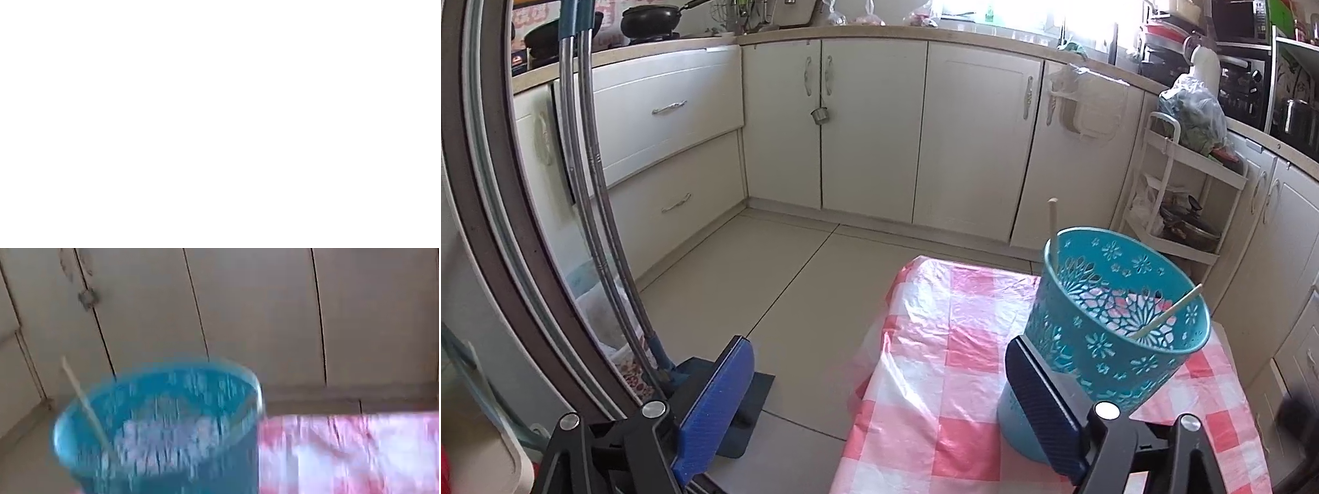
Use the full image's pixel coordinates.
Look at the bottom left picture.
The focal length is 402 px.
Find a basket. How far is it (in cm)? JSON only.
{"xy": [164, 472], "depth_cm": 19.9}
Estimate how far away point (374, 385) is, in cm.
111.3
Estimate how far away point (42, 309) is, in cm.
139.3
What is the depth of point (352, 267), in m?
0.943
